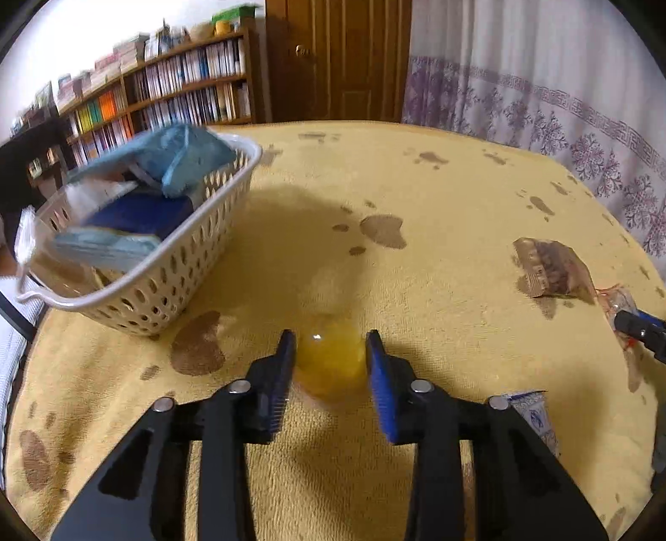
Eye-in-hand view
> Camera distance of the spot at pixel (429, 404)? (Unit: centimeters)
~6.8 centimeters
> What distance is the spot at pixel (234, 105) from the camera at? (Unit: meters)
~1.142 meters
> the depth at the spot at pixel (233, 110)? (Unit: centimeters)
~116.0 centimeters
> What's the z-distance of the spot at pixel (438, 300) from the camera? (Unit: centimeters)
~15.7 centimeters
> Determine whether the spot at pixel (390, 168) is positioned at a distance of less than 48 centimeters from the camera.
yes
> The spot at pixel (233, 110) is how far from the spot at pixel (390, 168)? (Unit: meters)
~1.308 meters
